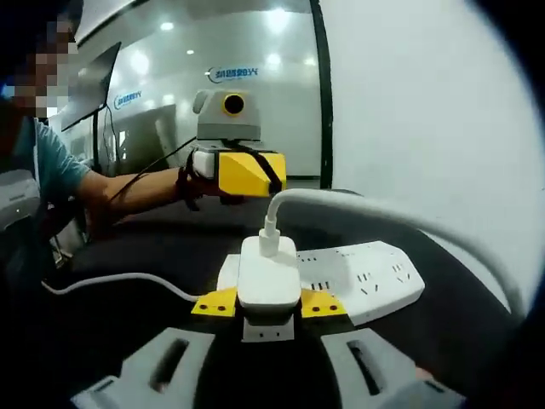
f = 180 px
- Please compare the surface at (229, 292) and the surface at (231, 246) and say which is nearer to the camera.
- the surface at (229, 292)
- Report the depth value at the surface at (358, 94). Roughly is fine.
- 494 mm
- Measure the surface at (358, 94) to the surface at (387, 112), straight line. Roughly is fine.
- 190 mm
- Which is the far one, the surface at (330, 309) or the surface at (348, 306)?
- the surface at (348, 306)
